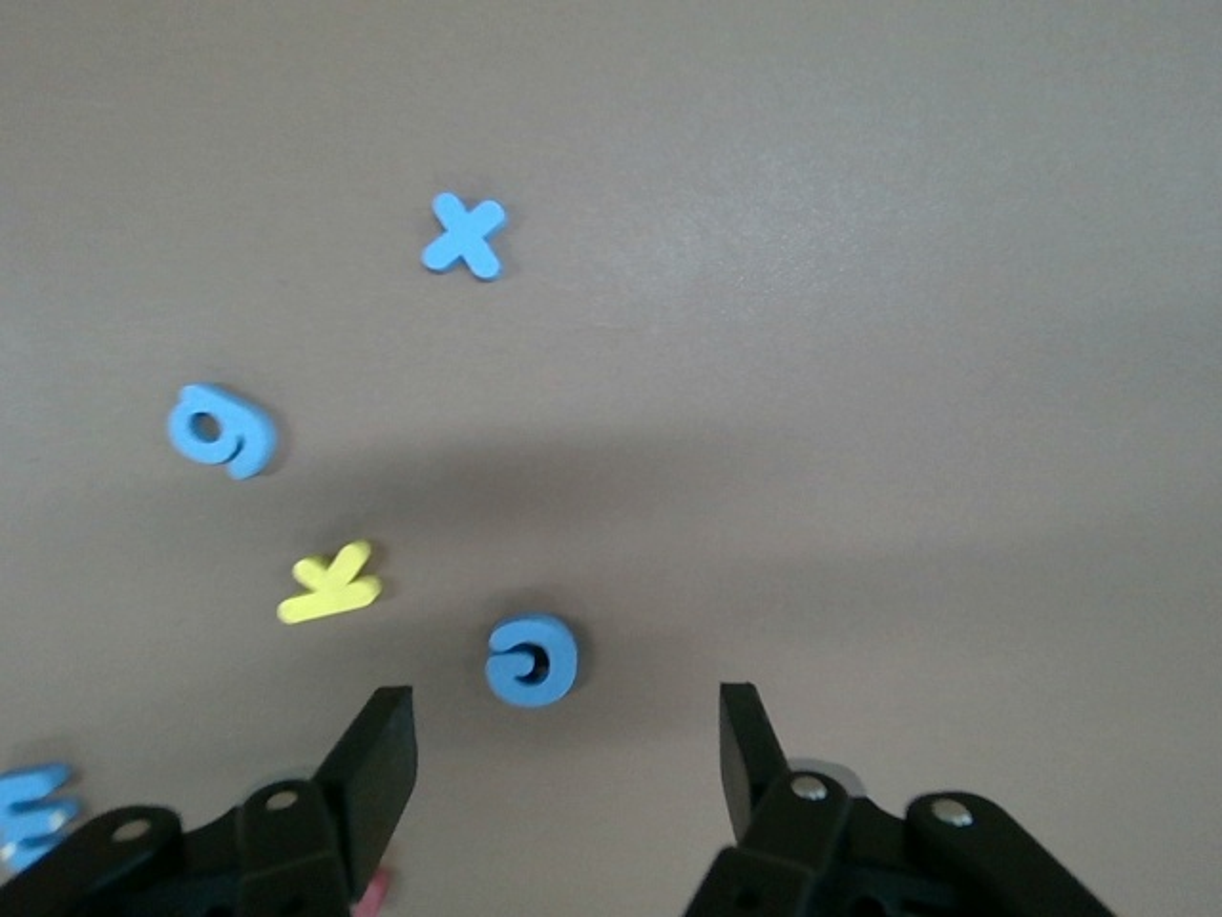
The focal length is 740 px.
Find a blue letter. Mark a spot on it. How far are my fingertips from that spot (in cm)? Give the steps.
Where the fingertips would meet: at (566, 730), depth ≈ 16.4 cm
Blue letter: at (529, 661), depth ≈ 25.6 cm
Ahead = object depth − fingertip depth = 25.6 − 16.4 = 9.2 cm
Right of the fingertips ≈ -1.9 cm
Down from the fingertips ≈ 1.0 cm
Total distance = √(ahead² + right² + down²) = √(9.2² + (-1.9)² + 1.0²) = 9.4 cm
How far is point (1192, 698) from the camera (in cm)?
26.2
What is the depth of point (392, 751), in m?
0.140
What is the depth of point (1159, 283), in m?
0.244
